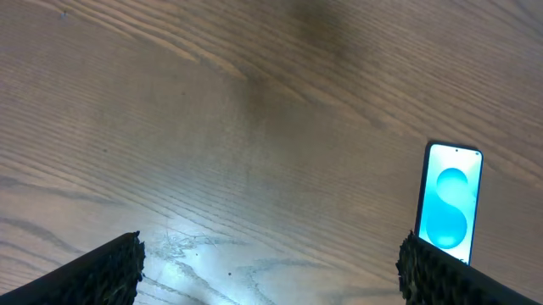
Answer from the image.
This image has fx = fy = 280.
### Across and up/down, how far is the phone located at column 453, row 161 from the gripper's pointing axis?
right by 227 mm, then down by 89 mm

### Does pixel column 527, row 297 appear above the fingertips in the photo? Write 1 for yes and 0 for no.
0

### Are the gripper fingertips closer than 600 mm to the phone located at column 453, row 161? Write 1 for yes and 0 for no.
1

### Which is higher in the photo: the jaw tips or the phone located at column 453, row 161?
the phone located at column 453, row 161

